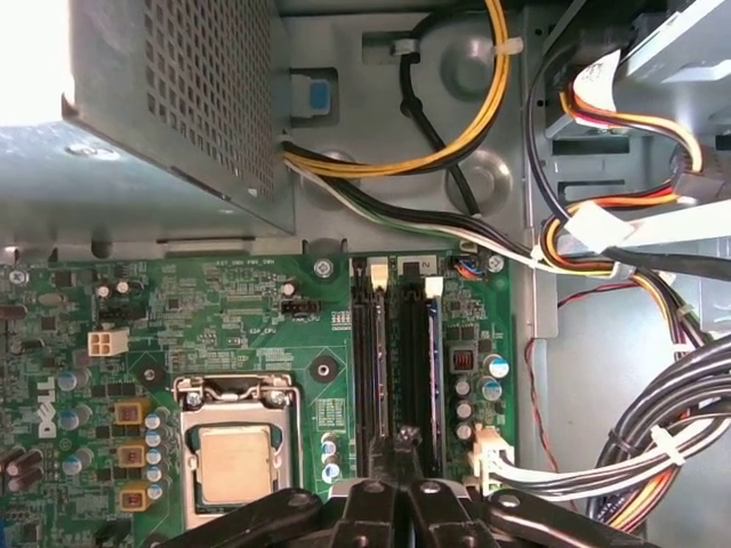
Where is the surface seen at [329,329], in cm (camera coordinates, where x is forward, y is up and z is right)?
(19.3, -2.1, -1.5)

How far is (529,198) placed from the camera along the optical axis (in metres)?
0.20

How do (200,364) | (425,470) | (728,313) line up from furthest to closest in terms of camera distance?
(200,364)
(425,470)
(728,313)

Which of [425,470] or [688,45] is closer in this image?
[688,45]

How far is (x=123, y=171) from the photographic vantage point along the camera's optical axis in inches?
3.01

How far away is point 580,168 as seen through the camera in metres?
0.20

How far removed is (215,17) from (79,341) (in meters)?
0.15

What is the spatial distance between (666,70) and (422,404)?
136 millimetres

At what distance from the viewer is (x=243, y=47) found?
0.13 meters

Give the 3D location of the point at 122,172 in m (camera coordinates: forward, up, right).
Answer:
(0.077, 0.018, -0.042)

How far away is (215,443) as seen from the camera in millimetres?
187

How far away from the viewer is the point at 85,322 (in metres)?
0.19

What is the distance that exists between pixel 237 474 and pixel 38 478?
8.8 cm

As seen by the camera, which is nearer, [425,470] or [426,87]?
[425,470]

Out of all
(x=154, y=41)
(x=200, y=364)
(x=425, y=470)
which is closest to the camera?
(x=154, y=41)

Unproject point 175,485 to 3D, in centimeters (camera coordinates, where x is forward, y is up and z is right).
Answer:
(19.2, -8.8, -8.0)

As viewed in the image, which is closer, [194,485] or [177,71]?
[177,71]

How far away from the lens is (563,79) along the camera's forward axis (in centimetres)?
15.1

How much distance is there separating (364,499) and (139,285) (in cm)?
14.2

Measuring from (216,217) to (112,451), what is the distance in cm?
12.6

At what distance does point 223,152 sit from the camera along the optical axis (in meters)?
0.11

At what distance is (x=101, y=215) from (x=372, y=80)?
0.13 metres

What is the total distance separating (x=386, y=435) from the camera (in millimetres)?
175
